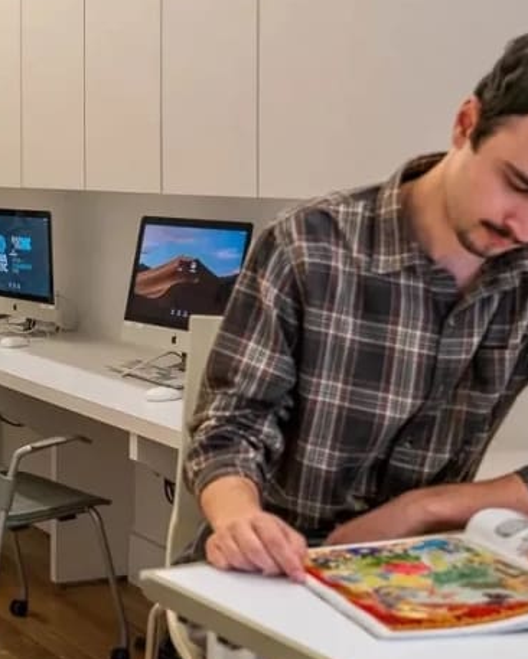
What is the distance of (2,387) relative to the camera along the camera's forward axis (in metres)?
4.23

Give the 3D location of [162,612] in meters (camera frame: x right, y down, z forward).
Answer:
(-0.15, 0.42, 2.11)

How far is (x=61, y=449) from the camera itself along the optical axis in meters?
4.18

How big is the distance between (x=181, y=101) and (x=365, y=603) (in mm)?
2433

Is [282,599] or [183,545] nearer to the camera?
[282,599]

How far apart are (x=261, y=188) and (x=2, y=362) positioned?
1.13m

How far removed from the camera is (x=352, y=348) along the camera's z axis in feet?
6.01

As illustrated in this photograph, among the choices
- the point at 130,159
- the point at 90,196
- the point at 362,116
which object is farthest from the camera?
the point at 90,196

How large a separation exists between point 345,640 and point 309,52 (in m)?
2.06

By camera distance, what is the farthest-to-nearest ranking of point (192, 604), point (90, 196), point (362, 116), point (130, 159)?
point (90, 196) → point (130, 159) → point (362, 116) → point (192, 604)

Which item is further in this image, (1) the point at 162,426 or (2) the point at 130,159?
(2) the point at 130,159

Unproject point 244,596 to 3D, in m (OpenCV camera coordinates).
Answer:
(-0.02, 0.27, 1.46)

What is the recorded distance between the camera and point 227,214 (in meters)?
4.11

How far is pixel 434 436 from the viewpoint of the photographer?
1.88 metres

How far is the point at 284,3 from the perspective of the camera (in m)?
3.26

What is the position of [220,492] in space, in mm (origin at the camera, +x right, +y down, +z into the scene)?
(-53, 195, 1727)

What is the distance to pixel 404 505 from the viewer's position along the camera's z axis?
5.78 ft

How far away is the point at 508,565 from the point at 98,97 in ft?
9.03

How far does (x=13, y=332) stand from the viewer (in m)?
4.83

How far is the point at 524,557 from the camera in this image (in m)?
1.60

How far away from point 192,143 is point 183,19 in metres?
0.31

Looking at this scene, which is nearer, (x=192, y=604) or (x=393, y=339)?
(x=192, y=604)

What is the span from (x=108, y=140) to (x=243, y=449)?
2.36m
